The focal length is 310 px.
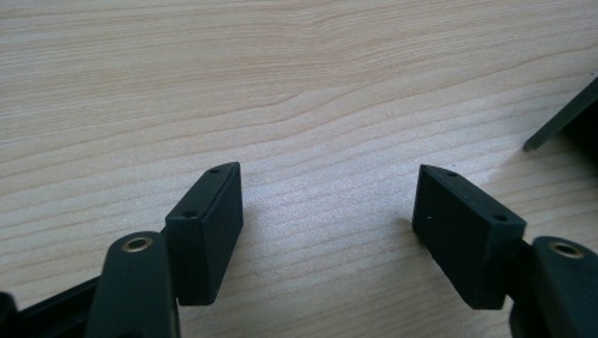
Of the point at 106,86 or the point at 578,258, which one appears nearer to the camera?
the point at 578,258

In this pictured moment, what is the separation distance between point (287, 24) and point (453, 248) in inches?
5.48

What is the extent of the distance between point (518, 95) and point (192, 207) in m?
0.15

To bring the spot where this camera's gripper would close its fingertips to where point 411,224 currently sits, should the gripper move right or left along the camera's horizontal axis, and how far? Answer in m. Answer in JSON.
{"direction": "right", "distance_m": 0.031}

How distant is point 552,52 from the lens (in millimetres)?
155

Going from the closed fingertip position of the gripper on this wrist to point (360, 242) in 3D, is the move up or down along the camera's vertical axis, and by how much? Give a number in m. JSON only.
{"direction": "down", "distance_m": 0.018}

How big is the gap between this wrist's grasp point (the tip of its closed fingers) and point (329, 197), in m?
0.004

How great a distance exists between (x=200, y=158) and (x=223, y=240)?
53mm

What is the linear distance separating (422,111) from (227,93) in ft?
0.29

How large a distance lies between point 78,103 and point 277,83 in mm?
89

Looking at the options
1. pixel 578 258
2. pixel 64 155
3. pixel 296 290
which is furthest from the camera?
pixel 64 155

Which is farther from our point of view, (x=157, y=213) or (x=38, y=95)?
(x=38, y=95)

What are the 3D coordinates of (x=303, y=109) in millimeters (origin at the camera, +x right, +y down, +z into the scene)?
(2, -27, 135)

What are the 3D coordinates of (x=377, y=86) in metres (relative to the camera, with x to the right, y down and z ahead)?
(0.036, -0.039, 0.142)

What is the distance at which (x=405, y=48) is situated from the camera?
0.15 m

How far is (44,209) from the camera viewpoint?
111 millimetres

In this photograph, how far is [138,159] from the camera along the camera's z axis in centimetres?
12.2

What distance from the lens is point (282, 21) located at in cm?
16.5

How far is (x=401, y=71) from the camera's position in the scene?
14.7 centimetres

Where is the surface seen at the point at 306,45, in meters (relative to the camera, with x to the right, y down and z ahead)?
(0.004, -0.063, 0.155)

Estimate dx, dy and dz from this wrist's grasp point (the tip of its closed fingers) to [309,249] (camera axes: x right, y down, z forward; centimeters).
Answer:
(-0.6, 2.0, -0.9)

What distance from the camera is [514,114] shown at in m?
0.14

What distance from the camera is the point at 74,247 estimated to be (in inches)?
4.12

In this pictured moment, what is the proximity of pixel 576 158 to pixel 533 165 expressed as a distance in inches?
0.74

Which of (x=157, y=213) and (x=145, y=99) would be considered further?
(x=145, y=99)

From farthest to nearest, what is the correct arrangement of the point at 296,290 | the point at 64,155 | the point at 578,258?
the point at 64,155 → the point at 296,290 → the point at 578,258

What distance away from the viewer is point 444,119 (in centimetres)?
13.3
